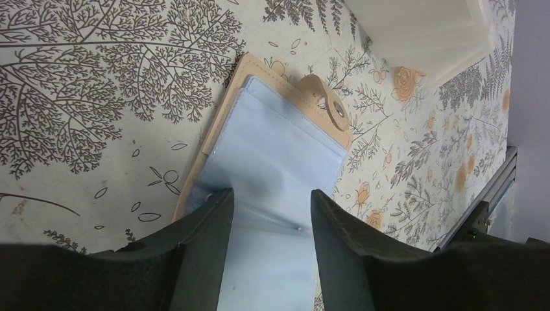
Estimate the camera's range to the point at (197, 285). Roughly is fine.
The z-distance from the camera to the point at (197, 285) is 82 mm.

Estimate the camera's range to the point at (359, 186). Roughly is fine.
The z-distance from the camera to the point at (359, 186) is 235 mm.

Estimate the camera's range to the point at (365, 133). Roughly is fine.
The z-distance from the camera to the point at (365, 133) is 230 mm.

